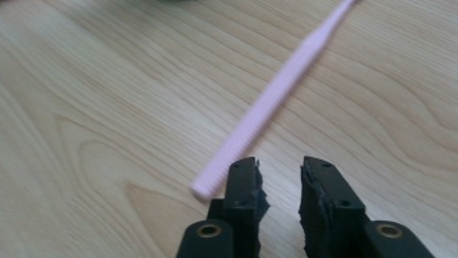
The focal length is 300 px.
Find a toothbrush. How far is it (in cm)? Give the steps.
Position in the image: (272, 100)
Edge pixels: (265, 88), (284, 103)
Apparent span = sqrt((284 - 265)^2 + (103 - 88)^2) = 24 px
Actual span: about 1.4 cm
Distance from the camera = focal length * actual span / apparent span = 300 * 1.4 / 24 = 17.5 cm
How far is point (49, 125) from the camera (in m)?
0.180
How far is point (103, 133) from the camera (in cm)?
17.2
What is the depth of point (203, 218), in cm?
14.2
